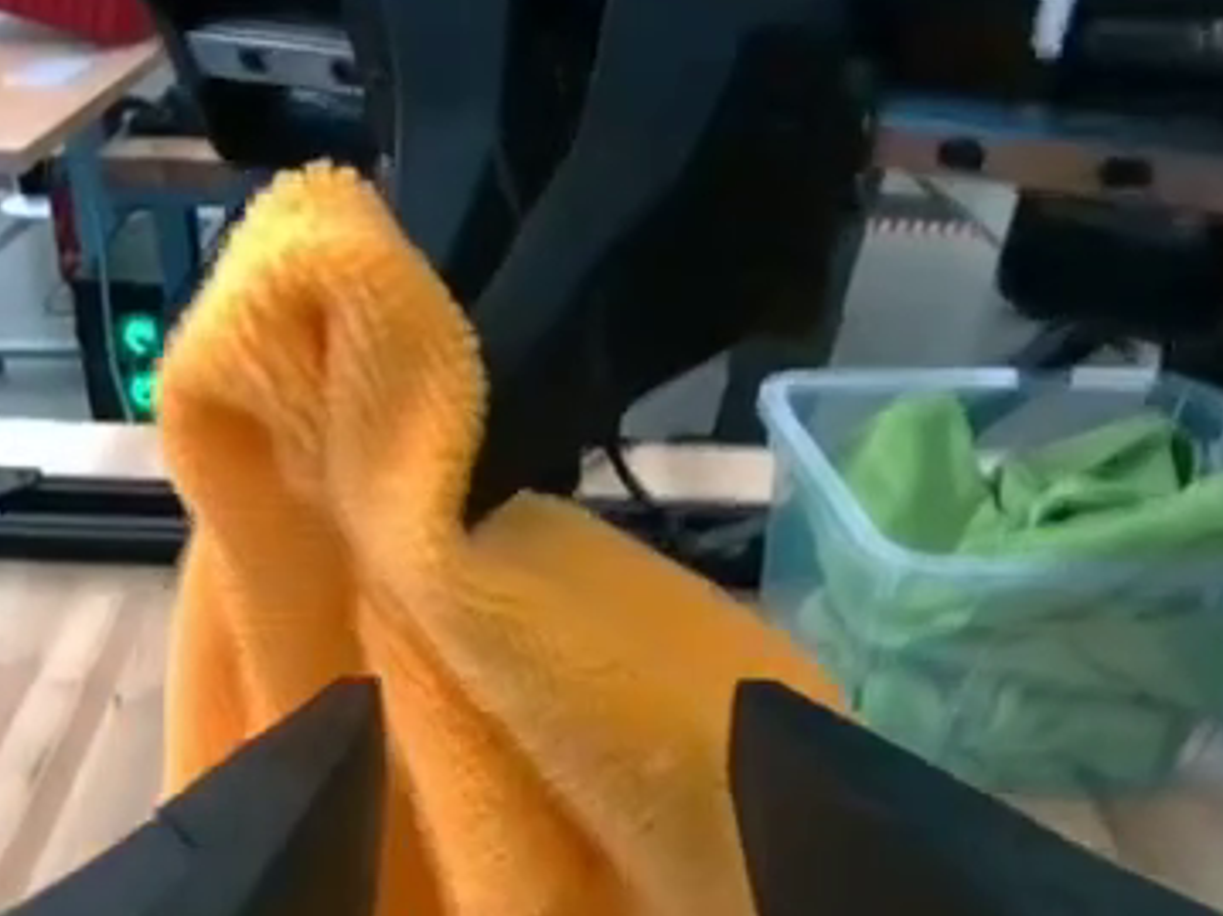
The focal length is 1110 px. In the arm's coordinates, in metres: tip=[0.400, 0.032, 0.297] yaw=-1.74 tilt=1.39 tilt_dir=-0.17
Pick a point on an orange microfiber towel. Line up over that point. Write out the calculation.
Orange microfiber towel: pixel (556, 652)
Where the gripper would land: (564, 894)
Offset right in the picture ≈ -0.001 m
Offset up in the picture ≈ 0.012 m
Picture right, in the arm's axes = (cos(yaw), sin(yaw)) = (cos(-1.74), sin(-1.74)) = (-0.168, -0.986)
Picture up, in the arm's axes = (-sin(yaw), cos(yaw)) = (0.986, -0.168)
Move = offset right × picture right + offset up × picture up = -0.001 × (-0.168, -0.986) + 0.012 × (0.986, -0.168) = (0.012, -0.001) m
New position = tip + move = (0.400, 0.032) + (0.012, -0.001) = (0.412, 0.031) m
Distance to move = √(0.012² + (-0.001)²) = 0.012 m
Lined up to begin with (within 0.02 m)? 0.012 < 0.02, so yes
